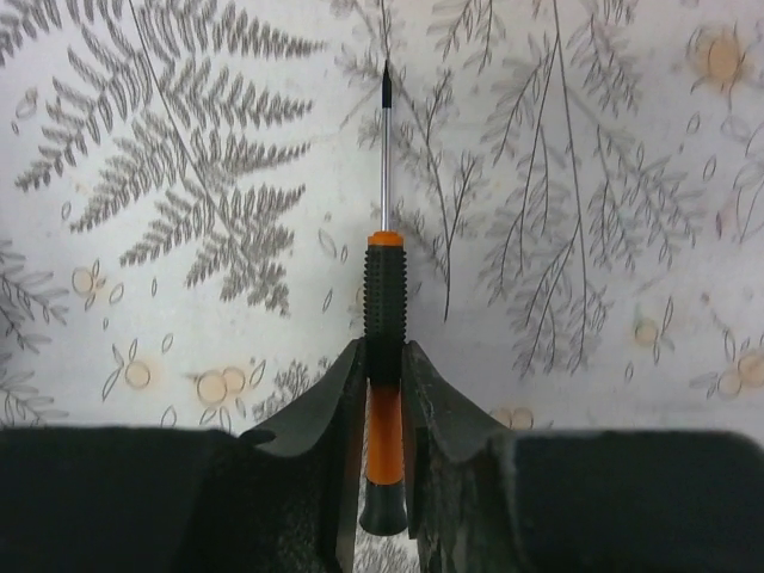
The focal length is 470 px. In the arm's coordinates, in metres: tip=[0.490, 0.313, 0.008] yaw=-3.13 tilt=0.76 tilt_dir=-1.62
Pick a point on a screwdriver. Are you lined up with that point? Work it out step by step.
Screwdriver: pixel (383, 518)
Spot straight below the gripper: (384, 350)
Offset right in the picture ~ -0.002 m
Offset up in the picture ~ -0.047 m
Picture right, in the arm's axes = (cos(yaw), sin(yaw)) = (cos(-3.13), sin(-3.13)) = (-1.000, -0.012)
Picture up, in the arm's axes = (-sin(yaw), cos(yaw)) = (0.012, -1.000)
Move = offset right * picture right + offset up * picture up = -0.002 * (-1.000, -0.012) + (-0.047) * (0.012, -1.000) = (0.001, 0.047) m
Target = tip + move = (0.490, 0.313) + (0.001, 0.047) = (0.491, 0.360) m
Distance to move = sqrt(0.001**2 + 0.047**2) = 0.047 m
Lined up (within 0.02 m)? 0.047 >= 0.02, so no
